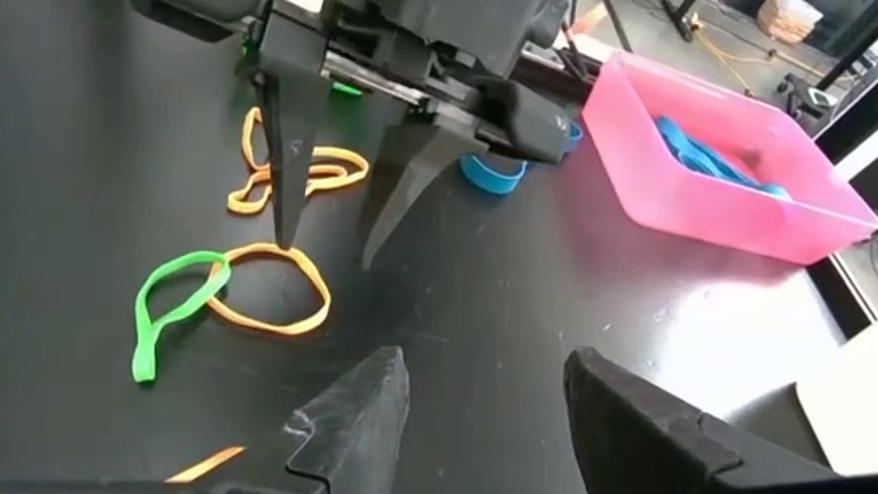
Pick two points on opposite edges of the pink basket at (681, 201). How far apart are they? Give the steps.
Physical size ≈ 28.1 cm
Opposite edges: (583, 119), (875, 229)
Size in pixels = √((875 − 583)² + (229 − 119)²) = 312 px
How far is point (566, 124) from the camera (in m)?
0.248
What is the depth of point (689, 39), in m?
3.807
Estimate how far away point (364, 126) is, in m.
0.393
